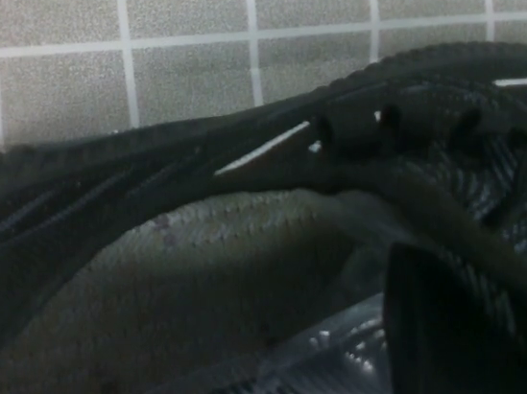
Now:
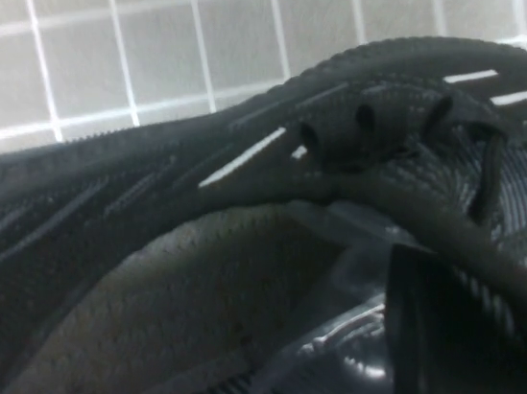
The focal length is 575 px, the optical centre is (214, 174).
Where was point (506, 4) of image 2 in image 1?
out of view
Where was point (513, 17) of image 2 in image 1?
out of view
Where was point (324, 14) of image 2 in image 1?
out of view
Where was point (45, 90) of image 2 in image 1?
out of view
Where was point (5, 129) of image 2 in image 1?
out of view
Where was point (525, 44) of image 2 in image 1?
out of view
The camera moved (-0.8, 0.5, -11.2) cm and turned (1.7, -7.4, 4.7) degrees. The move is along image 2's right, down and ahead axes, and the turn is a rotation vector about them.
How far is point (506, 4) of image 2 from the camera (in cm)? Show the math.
Match in image 1: out of view, so can't triangulate
Estimated depth ≈ 29.5 cm
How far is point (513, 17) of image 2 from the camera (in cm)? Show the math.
Match in image 1: out of view, so can't triangulate
Estimated depth ≈ 29.5 cm
